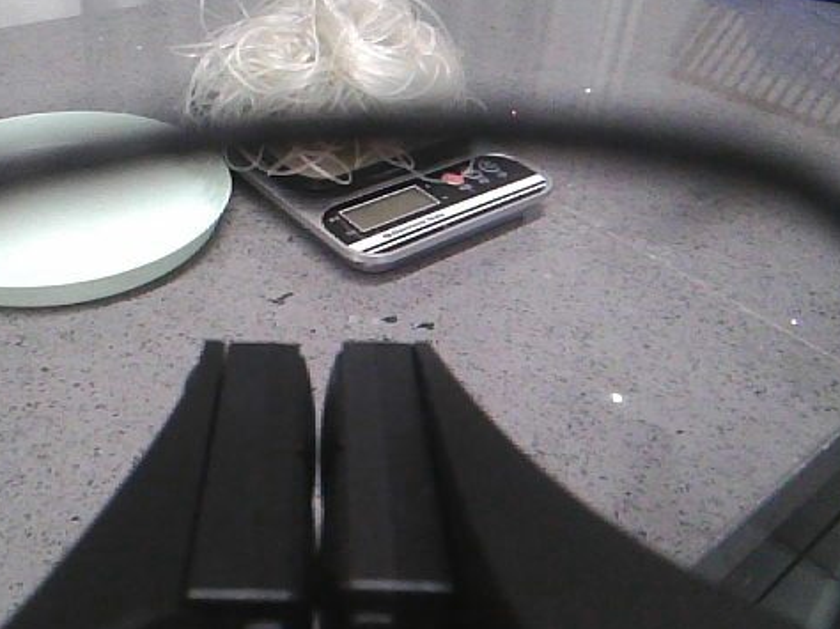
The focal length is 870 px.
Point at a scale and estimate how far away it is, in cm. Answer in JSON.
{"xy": [394, 215], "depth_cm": 45.9}
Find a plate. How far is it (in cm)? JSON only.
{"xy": [82, 236], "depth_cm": 45.9}
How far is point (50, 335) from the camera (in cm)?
39.6
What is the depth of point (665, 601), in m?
0.07
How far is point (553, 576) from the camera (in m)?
0.07
